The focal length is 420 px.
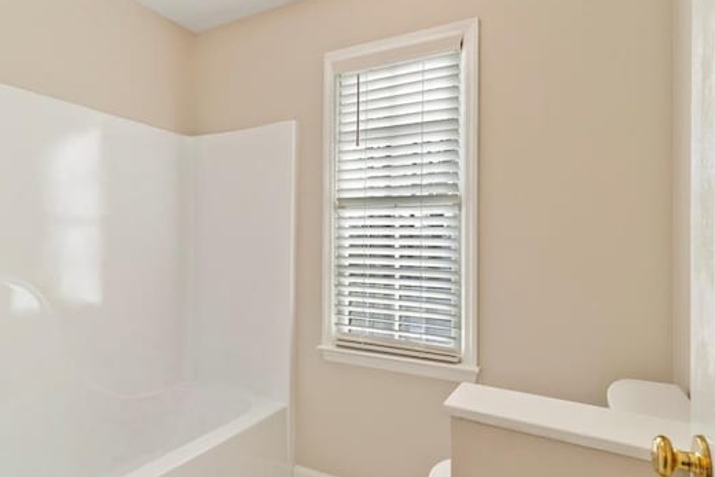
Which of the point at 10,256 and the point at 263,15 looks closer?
the point at 10,256

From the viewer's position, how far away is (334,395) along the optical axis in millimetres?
2144

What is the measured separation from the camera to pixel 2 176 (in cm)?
175

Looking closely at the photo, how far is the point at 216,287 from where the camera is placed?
99.4 inches

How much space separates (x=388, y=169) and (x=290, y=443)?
1528 mm

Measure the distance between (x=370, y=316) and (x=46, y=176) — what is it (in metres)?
1.64

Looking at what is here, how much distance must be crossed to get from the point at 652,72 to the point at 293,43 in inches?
65.5

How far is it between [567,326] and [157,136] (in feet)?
7.65

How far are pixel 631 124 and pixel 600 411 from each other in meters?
1.18

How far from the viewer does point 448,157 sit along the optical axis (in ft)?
6.29

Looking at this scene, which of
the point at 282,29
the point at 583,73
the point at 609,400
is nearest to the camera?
the point at 609,400

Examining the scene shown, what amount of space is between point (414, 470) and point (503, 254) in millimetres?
1071

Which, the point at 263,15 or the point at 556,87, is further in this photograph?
the point at 263,15

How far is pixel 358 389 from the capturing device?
2.08m

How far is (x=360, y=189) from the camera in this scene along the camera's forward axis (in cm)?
211

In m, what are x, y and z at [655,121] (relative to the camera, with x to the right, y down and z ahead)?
(1.06, -0.42, 1.53)

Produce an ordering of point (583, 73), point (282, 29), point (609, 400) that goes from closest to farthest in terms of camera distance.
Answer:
point (609, 400), point (583, 73), point (282, 29)

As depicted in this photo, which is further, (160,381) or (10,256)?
(160,381)

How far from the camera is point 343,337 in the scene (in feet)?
6.94

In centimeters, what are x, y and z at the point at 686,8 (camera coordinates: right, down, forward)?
(104, -72, 136)

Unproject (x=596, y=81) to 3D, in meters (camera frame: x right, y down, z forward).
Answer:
(0.90, -0.59, 1.62)

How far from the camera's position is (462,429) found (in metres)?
0.87

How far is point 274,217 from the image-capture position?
2.31 m
